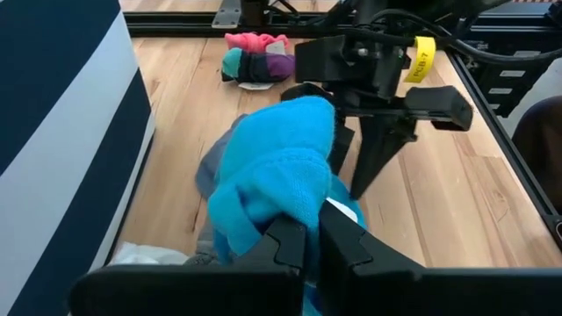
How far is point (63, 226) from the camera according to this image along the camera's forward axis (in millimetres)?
225

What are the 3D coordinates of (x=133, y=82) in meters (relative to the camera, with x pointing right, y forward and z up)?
(-0.184, 0.345, 0.096)

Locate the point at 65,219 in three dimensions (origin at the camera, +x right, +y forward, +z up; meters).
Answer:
(-0.176, 0.227, -0.047)

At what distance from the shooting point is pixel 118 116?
12.20 inches

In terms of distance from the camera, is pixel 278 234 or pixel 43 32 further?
pixel 43 32

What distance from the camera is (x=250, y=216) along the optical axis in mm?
94

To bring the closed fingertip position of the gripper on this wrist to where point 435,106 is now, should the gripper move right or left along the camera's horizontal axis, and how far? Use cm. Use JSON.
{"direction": "right", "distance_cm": 11.0}

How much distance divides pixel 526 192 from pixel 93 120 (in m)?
0.482

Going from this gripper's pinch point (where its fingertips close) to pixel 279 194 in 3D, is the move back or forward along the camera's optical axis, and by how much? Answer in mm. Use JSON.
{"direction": "back", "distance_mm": 22}

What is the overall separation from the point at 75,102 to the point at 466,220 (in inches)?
15.97

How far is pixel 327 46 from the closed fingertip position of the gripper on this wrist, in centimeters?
16.2

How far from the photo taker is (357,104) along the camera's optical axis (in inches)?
10.09

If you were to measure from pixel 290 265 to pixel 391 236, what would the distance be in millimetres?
284

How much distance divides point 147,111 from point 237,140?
34.0 cm

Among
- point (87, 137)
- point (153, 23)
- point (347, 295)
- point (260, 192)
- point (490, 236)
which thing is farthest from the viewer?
point (153, 23)

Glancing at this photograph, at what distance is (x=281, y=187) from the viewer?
0.292 ft

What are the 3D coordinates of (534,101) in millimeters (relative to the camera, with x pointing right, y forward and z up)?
(597, 670, 142)

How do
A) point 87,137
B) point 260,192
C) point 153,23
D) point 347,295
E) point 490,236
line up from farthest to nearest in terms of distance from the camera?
point 153,23 > point 490,236 > point 87,137 > point 260,192 > point 347,295

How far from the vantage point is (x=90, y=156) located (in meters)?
0.258

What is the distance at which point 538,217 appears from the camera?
12.54 inches

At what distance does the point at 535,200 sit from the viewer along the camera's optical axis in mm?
331

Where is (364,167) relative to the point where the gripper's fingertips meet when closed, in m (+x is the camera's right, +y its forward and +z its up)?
(0.067, 0.160, 0.013)

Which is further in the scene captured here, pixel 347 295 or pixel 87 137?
pixel 87 137

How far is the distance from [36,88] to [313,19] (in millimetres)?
532

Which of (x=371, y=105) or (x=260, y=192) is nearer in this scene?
(x=260, y=192)

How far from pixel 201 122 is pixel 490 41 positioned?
0.587 metres

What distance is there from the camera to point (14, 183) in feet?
0.581
